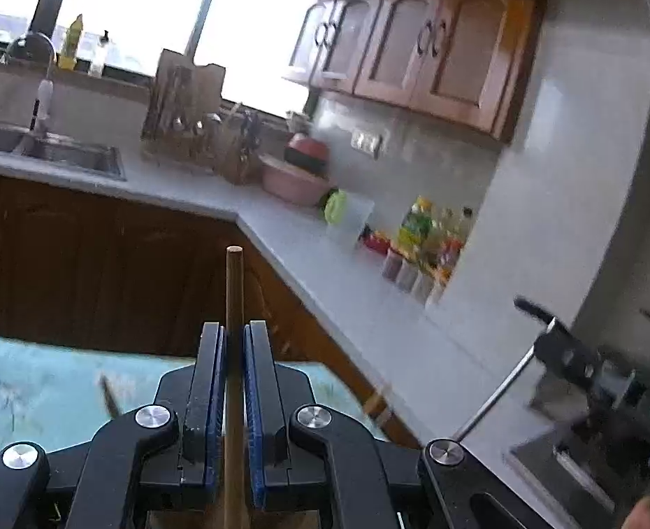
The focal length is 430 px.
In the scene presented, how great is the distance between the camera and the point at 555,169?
823 mm

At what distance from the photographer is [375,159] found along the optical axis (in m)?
1.658

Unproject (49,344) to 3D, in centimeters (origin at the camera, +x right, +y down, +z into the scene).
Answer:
(-88.1, 28.5, 118.7)

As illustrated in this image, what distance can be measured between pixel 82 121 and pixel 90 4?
0.525m

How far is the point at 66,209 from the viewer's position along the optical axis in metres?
1.035

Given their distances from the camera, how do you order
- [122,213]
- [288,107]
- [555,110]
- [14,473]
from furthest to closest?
[288,107]
[122,213]
[555,110]
[14,473]

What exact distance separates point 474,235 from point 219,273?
2.601 feet

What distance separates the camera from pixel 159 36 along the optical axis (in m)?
1.555

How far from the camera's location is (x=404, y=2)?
45.92 inches

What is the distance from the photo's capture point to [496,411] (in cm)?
73.9

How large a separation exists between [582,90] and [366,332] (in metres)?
0.696

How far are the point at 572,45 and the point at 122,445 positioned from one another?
1064mm

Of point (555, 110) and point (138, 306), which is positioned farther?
point (138, 306)

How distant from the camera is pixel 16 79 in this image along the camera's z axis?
3.910ft

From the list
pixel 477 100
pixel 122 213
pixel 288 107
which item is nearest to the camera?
pixel 477 100

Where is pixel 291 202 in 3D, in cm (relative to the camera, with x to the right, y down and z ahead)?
(-13.2, -24.2, 168.5)

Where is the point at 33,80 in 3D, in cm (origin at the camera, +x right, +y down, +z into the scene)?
(-106.1, -68.6, 123.1)

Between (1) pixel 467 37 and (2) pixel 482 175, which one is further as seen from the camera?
(2) pixel 482 175

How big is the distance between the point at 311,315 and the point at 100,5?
4.981 feet

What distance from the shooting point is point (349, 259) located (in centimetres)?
127.7

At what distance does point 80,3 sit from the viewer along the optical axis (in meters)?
1.316

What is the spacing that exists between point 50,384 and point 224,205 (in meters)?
0.943
